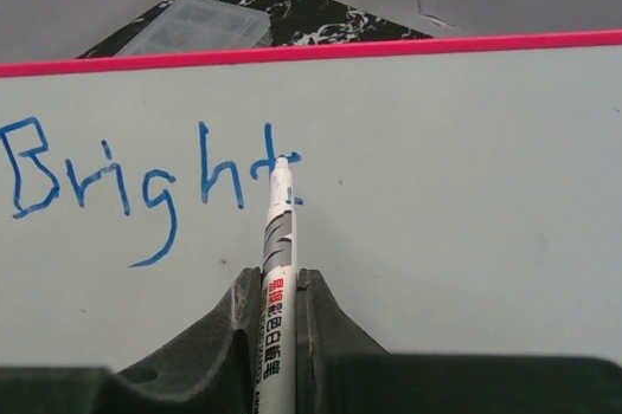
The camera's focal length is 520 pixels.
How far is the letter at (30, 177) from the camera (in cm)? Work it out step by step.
Real size ≈ 4.2 cm
Edge pixels: (17, 122), (38, 210)
Size in pixels = √((38 - 17)² + (210 - 122)²) = 90 px
Depth = focal length · real size / size in pixels = 520 · 4.2 / 90 = 24.3 cm
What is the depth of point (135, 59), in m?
0.223
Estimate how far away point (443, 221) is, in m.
0.231
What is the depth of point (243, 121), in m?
0.227
